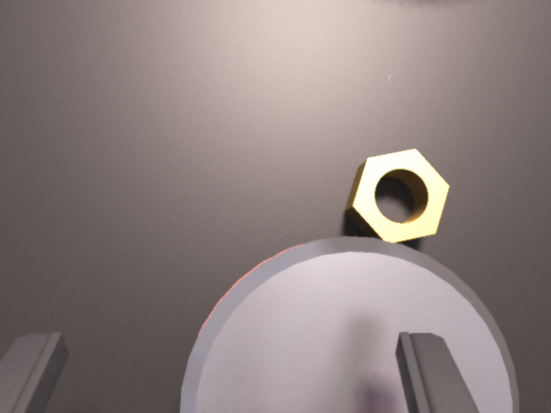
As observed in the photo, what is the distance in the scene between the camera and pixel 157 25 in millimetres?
165

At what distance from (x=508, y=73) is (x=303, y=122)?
0.072 meters

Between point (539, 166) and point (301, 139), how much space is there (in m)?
0.080

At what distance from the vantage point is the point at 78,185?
0.157 m

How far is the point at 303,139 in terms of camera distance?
0.163m

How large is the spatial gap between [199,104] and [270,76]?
2.4 centimetres

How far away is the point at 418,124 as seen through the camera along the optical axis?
0.166 m

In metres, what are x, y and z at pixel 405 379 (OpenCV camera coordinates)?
(0.024, 0.032, 0.094)

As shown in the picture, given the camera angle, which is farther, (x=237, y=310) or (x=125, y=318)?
(x=125, y=318)

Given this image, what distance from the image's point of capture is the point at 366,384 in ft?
0.396

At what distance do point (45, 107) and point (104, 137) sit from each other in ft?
0.065

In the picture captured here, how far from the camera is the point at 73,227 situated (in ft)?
0.510

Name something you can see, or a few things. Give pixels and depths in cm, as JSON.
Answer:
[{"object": "nut", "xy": [418, 185], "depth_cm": 15.5}, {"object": "can", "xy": [335, 361], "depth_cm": 12.1}]

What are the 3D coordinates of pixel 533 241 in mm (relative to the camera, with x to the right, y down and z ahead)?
(84, 12, 164)

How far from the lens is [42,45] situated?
162 mm

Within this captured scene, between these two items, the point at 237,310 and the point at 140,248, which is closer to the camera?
the point at 237,310

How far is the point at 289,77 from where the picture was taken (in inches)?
6.51
